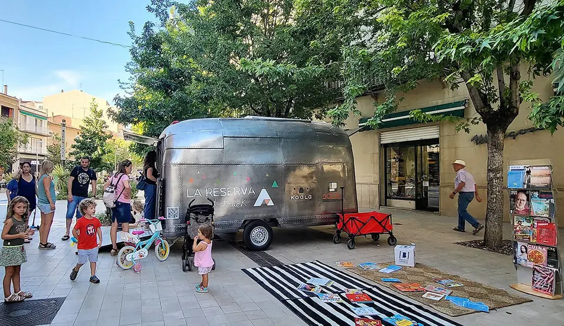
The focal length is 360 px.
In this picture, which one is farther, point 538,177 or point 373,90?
point 373,90

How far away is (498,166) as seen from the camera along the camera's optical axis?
7.79 meters

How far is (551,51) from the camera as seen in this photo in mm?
4902

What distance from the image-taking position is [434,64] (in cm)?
796

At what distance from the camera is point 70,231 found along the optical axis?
32.6 feet

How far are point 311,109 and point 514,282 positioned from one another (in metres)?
8.70

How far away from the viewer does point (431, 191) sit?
1413cm

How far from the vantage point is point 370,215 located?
811cm

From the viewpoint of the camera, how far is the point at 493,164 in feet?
25.8

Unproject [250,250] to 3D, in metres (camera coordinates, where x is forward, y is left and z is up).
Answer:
(7.88, 0.68, -1.89)

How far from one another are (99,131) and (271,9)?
15.7m

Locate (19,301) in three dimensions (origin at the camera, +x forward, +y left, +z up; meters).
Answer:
(4.82, 3.47, -1.83)

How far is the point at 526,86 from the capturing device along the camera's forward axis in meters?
7.17

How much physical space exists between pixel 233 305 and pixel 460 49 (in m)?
4.80

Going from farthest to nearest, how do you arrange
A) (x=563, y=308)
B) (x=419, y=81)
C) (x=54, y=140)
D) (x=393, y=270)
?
(x=54, y=140)
(x=419, y=81)
(x=393, y=270)
(x=563, y=308)

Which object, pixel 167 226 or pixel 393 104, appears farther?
pixel 393 104

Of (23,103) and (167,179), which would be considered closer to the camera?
(167,179)

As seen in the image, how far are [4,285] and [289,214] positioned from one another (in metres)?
5.17

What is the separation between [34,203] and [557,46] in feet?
32.9

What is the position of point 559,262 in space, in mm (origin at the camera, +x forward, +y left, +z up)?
(4945, -3763, -1357)

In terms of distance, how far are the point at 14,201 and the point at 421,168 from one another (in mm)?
13205

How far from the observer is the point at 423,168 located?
14.3 meters

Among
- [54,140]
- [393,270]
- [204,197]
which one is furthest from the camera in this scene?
[54,140]
